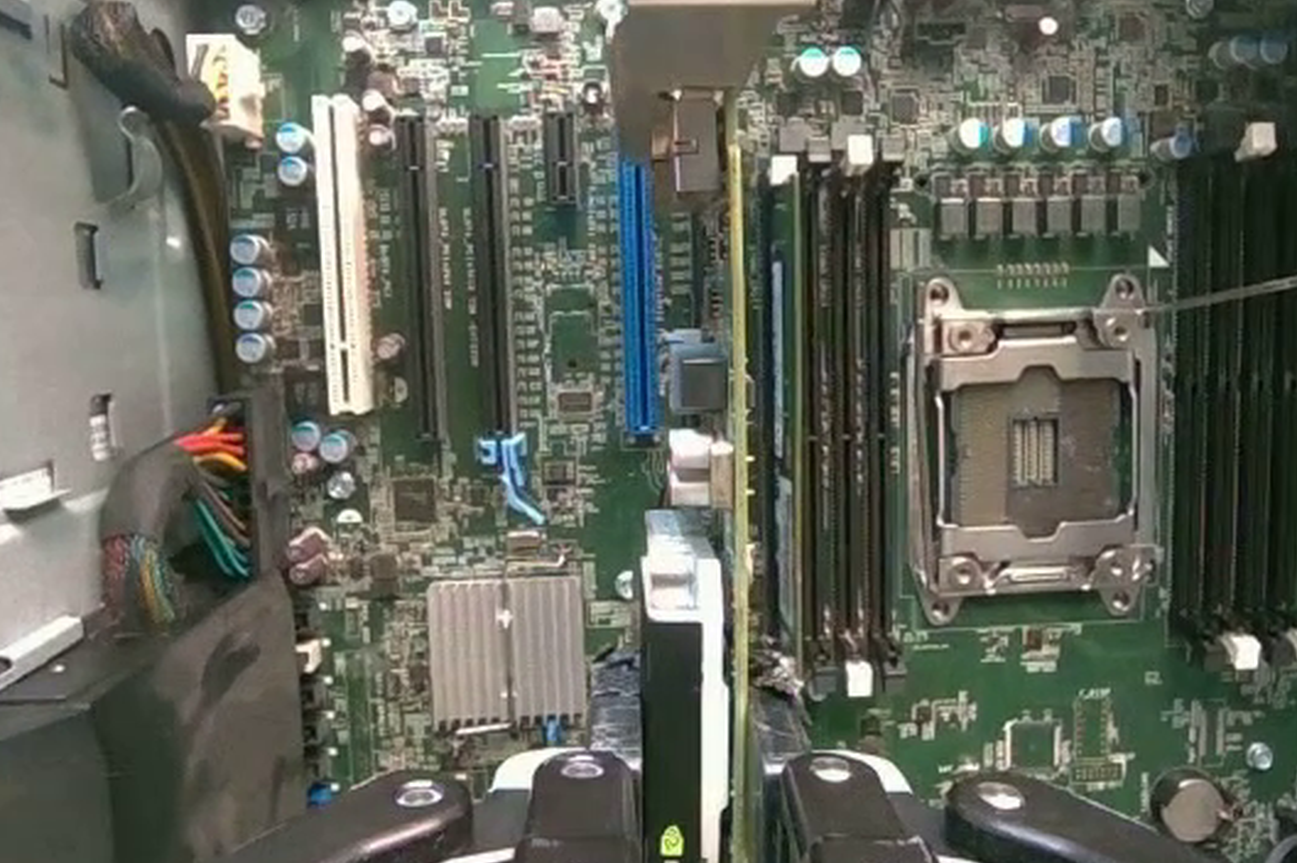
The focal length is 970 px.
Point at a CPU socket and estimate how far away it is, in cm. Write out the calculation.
Pixel: (1028, 400)
Edge pixels: (1031, 311), (1035, 593)
Span in pixels = sqrt((1035 - 1031)**2 + (593 - 311)**2) = 282 px
Actual span ~ 8.3 cm
Depth = focal length * actual span / span in pixels = 970 * 8.3 / 282 = 28.5 cm
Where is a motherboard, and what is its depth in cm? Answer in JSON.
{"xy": [1033, 498], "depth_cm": 28.5}
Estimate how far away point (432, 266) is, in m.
0.272
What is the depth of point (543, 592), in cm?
28.1
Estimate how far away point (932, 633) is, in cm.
29.1
